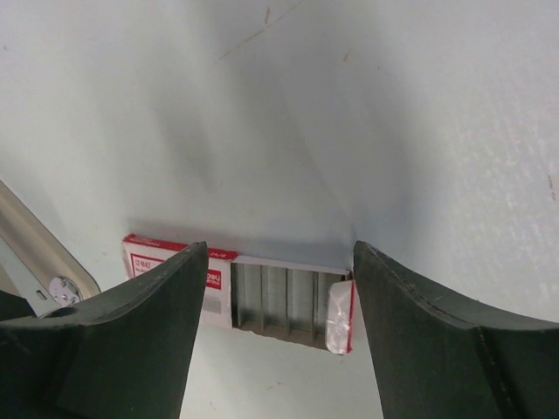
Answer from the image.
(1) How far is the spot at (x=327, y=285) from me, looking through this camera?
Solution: 6.3 inches
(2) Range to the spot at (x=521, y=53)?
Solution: 4.5 inches
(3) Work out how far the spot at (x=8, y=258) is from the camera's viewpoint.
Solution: 8.6 inches
